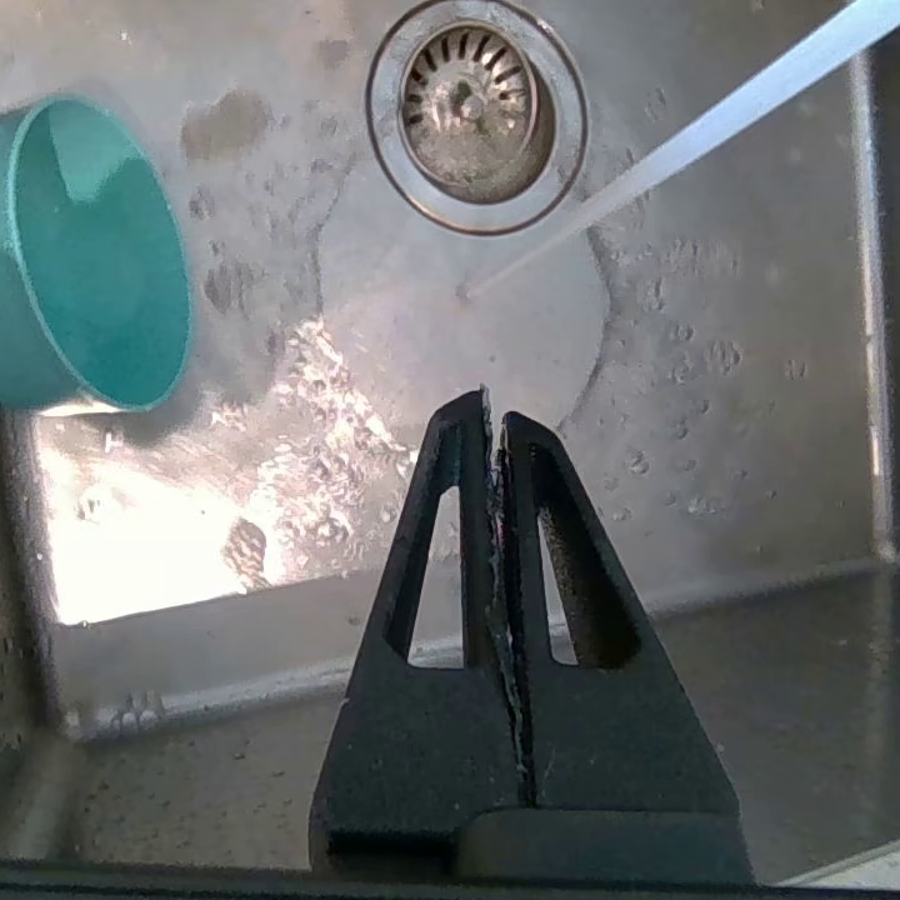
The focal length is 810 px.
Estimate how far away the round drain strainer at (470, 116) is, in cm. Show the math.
Physical size ≈ 9.4 cm
Edge pixels: (369, 116), (583, 116)
Apparent size = 583 − 369 = 214 px
Depth = focal length × physical size ÷ apparent size = 810 × 9.4 ÷ 214 = 35.6 cm
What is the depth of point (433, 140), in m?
0.338
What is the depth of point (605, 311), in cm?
36.7
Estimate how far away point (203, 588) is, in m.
0.319
